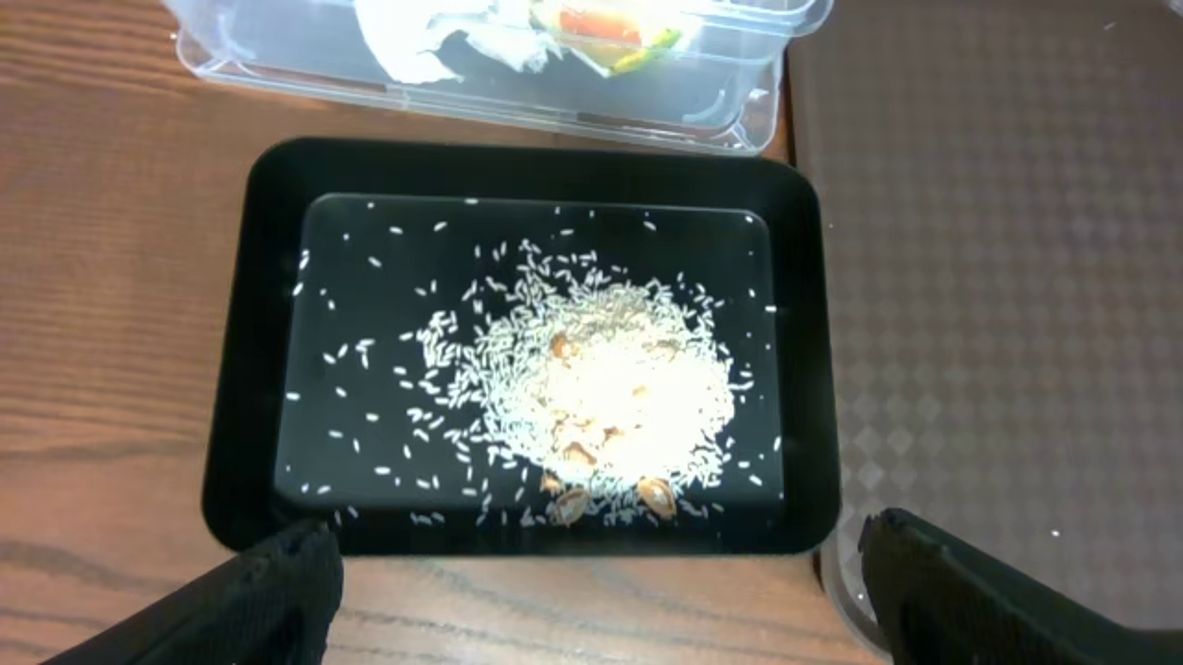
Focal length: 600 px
The black tray at [335, 191] — how wide is it in reality? Use cm. Reply in plain English.
The black tray at [335, 191] measures 19.3 cm across.
In this picture, how far from the camera is the black tray at [335, 191]? Use cm. Reply in plain English.
The camera sees the black tray at [335, 191] at a depth of 31.0 cm.
how long is the black tray at [335, 191] actually, not in the image
Use cm. Reply in plain English.
The maximum extent of the black tray at [335, 191] is roughly 27.7 cm.
